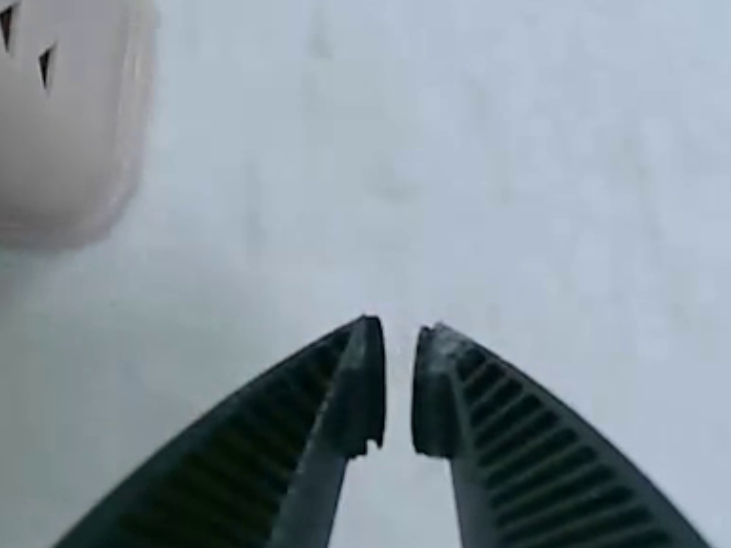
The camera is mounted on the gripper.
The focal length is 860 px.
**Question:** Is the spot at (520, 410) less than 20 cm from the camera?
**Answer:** yes

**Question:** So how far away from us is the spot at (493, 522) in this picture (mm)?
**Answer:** about 94 mm

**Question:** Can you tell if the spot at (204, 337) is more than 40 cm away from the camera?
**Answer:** no

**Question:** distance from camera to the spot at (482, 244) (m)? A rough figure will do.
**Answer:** about 0.20 m

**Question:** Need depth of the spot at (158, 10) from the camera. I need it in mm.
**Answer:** about 211 mm

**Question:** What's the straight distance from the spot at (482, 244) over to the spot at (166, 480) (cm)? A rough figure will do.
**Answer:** about 11 cm

